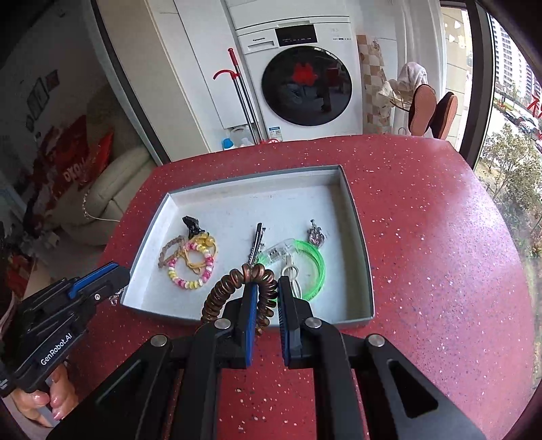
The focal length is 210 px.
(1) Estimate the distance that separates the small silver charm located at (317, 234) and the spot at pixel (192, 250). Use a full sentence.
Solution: From the small silver charm located at (317, 234) to the spot at pixel (192, 250) it is 168 millimetres.
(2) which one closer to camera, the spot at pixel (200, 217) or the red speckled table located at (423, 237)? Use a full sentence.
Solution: Weighing the spot at pixel (200, 217) against the red speckled table located at (423, 237) for camera distance, the nearer is the red speckled table located at (423, 237).
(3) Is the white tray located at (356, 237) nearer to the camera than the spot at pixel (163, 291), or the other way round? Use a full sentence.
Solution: Measured from the camera, the closer of the spot at pixel (163, 291) and the white tray located at (356, 237) is the white tray located at (356, 237).
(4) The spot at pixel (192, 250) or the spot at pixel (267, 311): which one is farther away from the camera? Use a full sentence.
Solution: Out of the spot at pixel (192, 250) and the spot at pixel (267, 311), the one further from the camera is the spot at pixel (192, 250).
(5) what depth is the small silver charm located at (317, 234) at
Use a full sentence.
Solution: Along the camera's viewing axis, the small silver charm located at (317, 234) is 244 millimetres out.
